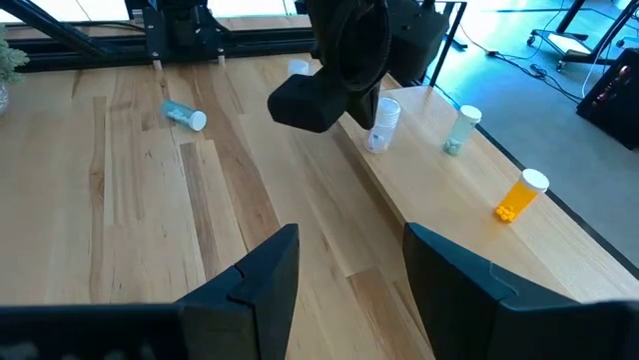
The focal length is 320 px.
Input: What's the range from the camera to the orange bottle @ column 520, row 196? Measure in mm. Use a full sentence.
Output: Seen from the camera, the orange bottle @ column 520, row 196 lies at a depth of 329 mm.
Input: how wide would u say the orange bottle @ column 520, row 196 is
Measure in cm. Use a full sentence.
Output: The breadth of the orange bottle @ column 520, row 196 is about 2.3 cm.
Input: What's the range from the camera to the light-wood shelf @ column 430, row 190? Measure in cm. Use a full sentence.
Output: Relative to the camera, the light-wood shelf @ column 430, row 190 sits at a depth of 37.8 cm.
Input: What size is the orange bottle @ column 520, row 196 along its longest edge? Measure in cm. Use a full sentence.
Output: Along its longest axis, the orange bottle @ column 520, row 196 measures 6.7 cm.
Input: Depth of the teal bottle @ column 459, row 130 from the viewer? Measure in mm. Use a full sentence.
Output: The z-distance from the camera to the teal bottle @ column 459, row 130 is 404 mm.
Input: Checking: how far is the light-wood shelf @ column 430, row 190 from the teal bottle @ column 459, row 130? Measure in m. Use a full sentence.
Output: The teal bottle @ column 459, row 130 lies at a distance from the light-wood shelf @ column 430, row 190 of about 0.091 m.
